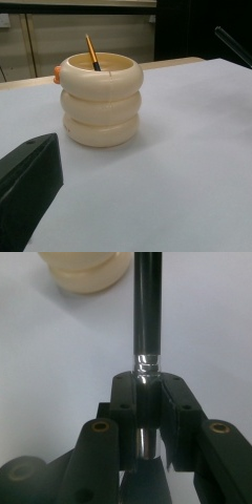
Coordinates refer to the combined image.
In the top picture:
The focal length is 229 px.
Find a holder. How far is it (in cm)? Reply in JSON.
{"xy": [101, 100], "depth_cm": 25.2}
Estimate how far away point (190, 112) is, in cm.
39.7
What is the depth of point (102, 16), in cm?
157.1
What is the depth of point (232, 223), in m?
0.214
